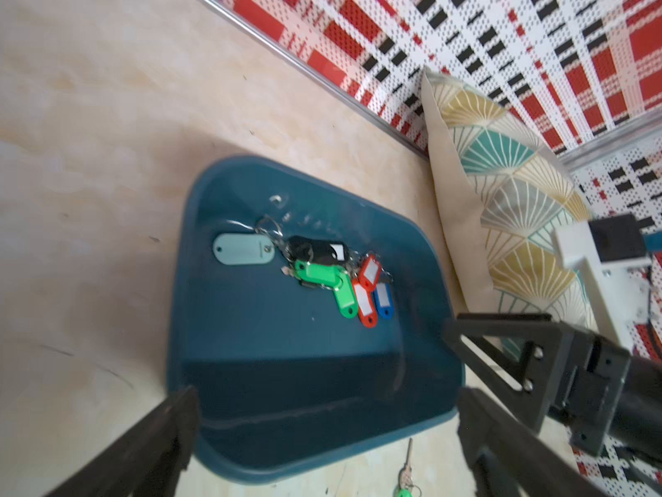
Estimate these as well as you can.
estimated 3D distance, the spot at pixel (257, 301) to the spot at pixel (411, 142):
48.8 cm
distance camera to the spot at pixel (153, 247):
18.2 cm
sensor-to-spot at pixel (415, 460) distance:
27.0 cm
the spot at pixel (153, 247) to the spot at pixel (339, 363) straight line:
16.9 cm
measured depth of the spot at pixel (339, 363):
24.6 cm
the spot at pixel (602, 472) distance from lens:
53.6 cm
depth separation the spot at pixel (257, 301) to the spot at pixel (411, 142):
36.1 cm
